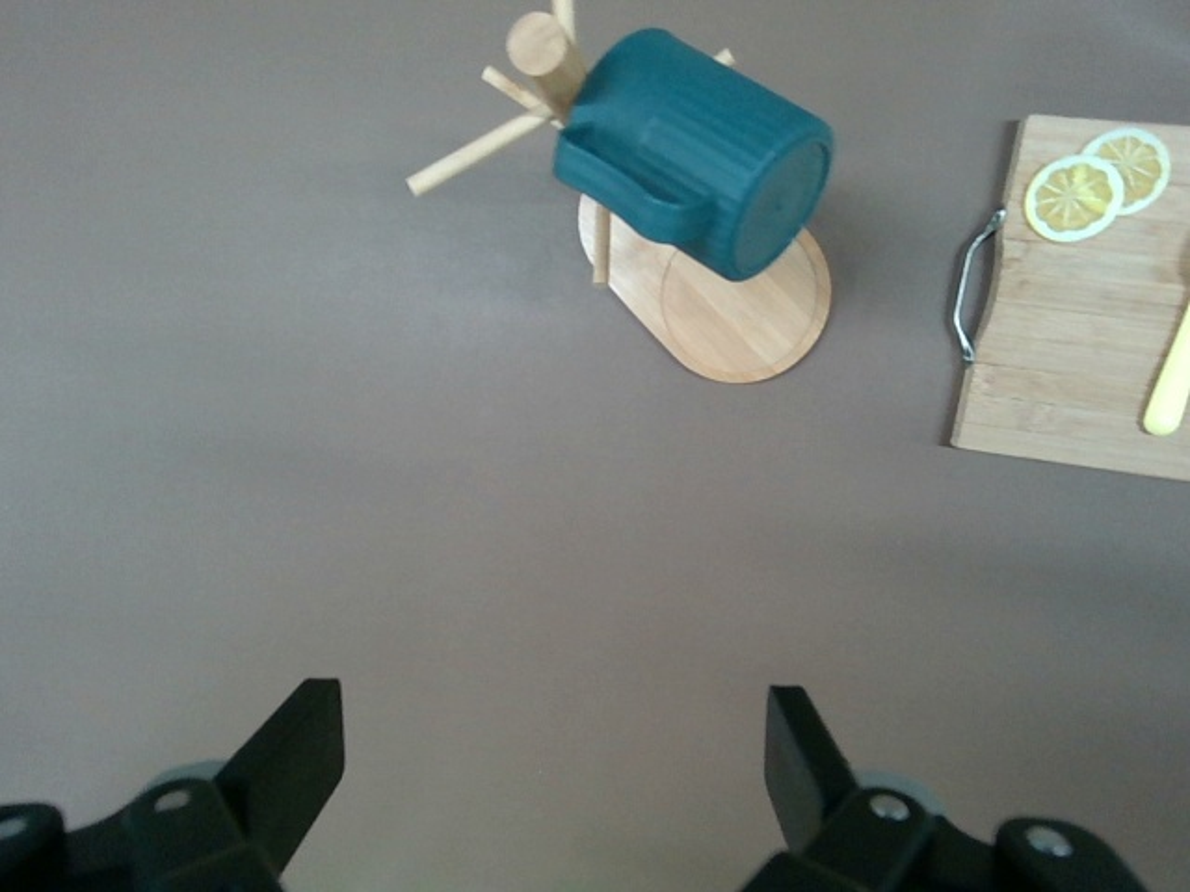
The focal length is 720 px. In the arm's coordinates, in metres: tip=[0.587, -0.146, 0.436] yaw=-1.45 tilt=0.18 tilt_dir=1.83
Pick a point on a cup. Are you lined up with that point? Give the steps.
Cup: pixel (698, 155)
Where the gripper would land: (684, 468)
Offset right in the image ~ 0.025 m
Offset up in the image ~ 0.166 m
Image right, in the arm's axes = (cos(yaw), sin(yaw)) = (cos(-1.45), sin(-1.45)) = (0.121, -0.993)
Image up, in the arm's axes = (-sin(yaw), cos(yaw)) = (0.993, 0.121)
Move = offset right * image right + offset up * image up = 0.025 * (0.121, -0.993) + 0.166 * (0.993, 0.121) = (0.168, -0.005) m
New position = tip + move = (0.587, -0.146) + (0.168, -0.005) = (0.755, -0.151) m
Length of the move = sqrt(0.168**2 + (-0.005)**2) = 0.168 m
Lined up (within 0.02 m)? 0.168 >= 0.02, so no
